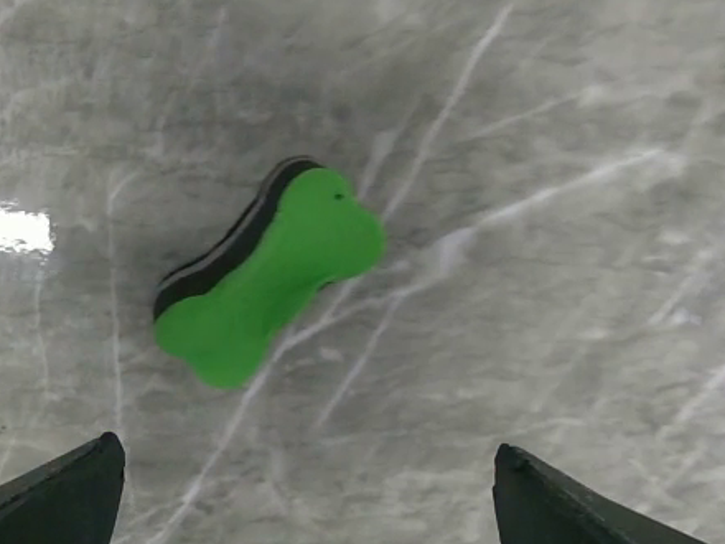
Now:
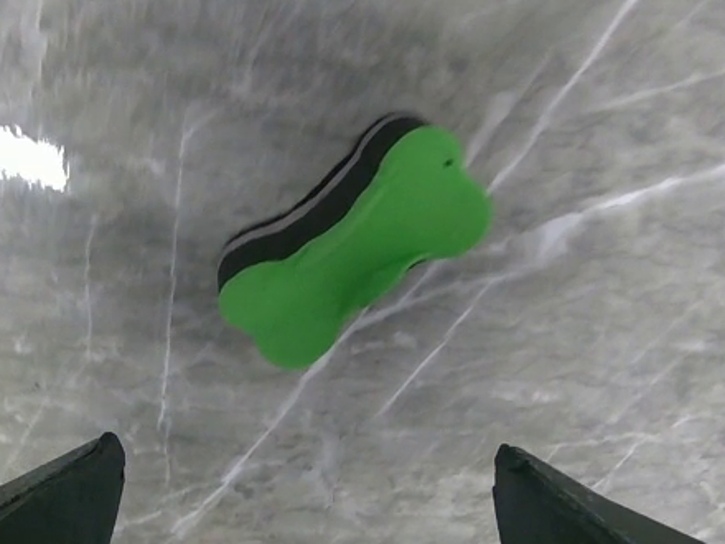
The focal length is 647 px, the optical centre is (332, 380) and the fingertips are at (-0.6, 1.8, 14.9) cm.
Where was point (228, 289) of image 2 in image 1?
[160, 324]
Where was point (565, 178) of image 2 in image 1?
[452, 199]
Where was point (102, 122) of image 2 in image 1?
[38, 191]
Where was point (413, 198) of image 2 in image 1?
[311, 229]
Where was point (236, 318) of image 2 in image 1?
[172, 349]
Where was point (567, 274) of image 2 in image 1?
[469, 281]
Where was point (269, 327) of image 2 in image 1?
[202, 354]
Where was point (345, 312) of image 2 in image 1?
[267, 334]
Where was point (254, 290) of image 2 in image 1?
[184, 323]
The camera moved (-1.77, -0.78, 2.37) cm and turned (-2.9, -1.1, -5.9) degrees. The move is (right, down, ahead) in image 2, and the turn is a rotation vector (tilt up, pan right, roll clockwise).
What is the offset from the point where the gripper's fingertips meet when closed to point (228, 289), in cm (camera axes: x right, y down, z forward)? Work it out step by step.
Same point in image 1: (160, 324)
Lens distortion: small
Without the rotation = (160, 324) rotated by (2.9, 1.1, 5.9) degrees = (181, 274)
Parallax in x = 181 - 228 = -47 px
Pixels from centre = 181 - 332 = -151 px
Depth = (focal length * move right - pixels from centre * move ahead) / parallax = (647 * (-1.77) - (-151) * 2.37) / (-47) = (-1145.19 - (-357.87)) / (-47) = -787.32 / (-47) = 16.8 cm
Right of the camera = (x - centre x) * depth / focal length = (228 - 332) * 16.8 / 647 = -2.7 cm
Down from the camera = (y - centre y) * depth / focal length = (289 - 380) * 16.8 / 647 = -2.4 cm
From the fingertips = (right, down, depth) - fingertips = (-2.7, -2.4, 16.8) - (-0.6, 1.8, 14.9) = (-2.1, -4.2, 1.9) cm
Between the fingers? no
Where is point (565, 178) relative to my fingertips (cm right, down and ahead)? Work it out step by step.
Same point in image 1: (452, 199)
Lens distortion: small
Without the rotation = (452, 199) rotated by (2.9, 1.1, 5.9) degrees = (487, 177)
Parallax in x = 487 - 565 = -78 px
Pixels from centre = 487 - 332 = 155 px
Depth = (focal length * move right - pixels from centre * move ahead) / parallax = (647 * (-1.77) - 155 * 2.37) / (-78) = (-1145.19 - 367.35) / (-78) = -1512.54 / (-78) = 19.4 cm
Right of the camera = (x - centre x) * depth / focal length = (565 - 332) * 19.4 / 647 = 7.0 cm
Down from the camera = (y - centre y) * depth / focal length = (178 - 380) * 19.4 / 647 = -6.1 cm
From the fingertips = (right, down, depth) - fingertips = (7.0, -6.1, 19.4) - (-0.6, 1.8, 14.9) = (7.6, -7.9, 4.5) cm
Between the fingers? no
